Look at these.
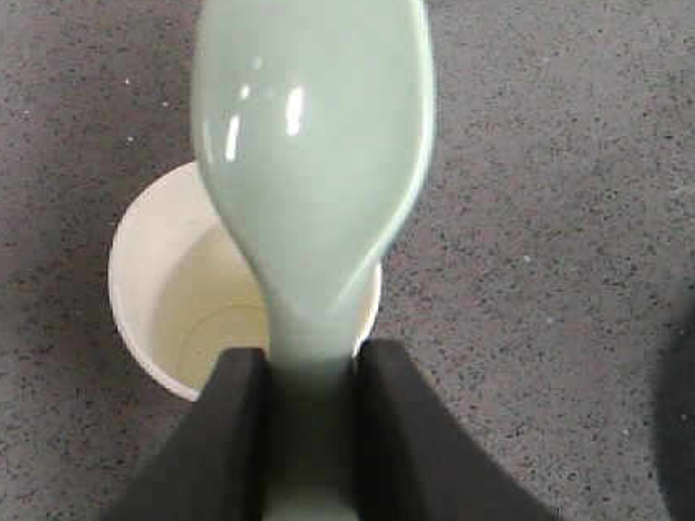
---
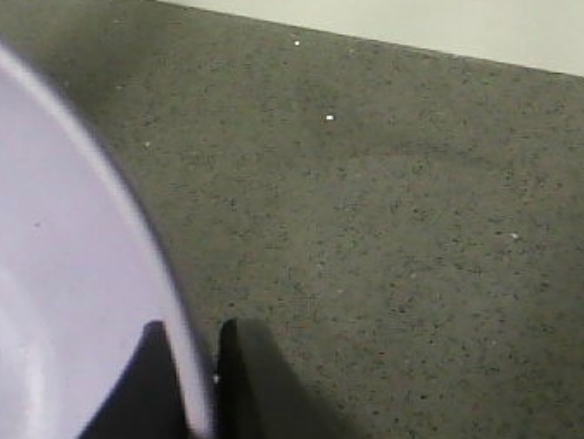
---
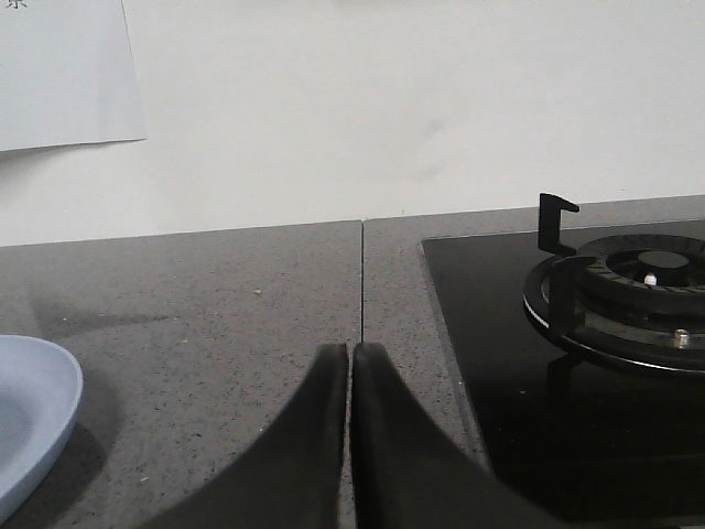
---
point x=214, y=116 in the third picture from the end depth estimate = 11 centimetres
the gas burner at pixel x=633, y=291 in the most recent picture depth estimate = 33 centimetres
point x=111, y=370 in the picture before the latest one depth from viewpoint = 14 centimetres
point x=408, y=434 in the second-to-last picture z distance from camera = 44 centimetres
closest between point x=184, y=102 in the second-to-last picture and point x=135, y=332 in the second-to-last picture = point x=135, y=332 in the second-to-last picture
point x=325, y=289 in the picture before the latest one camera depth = 50 centimetres
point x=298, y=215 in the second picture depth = 54 centimetres
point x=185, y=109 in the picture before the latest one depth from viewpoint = 63 centimetres
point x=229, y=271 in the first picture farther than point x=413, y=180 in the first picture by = 23 centimetres
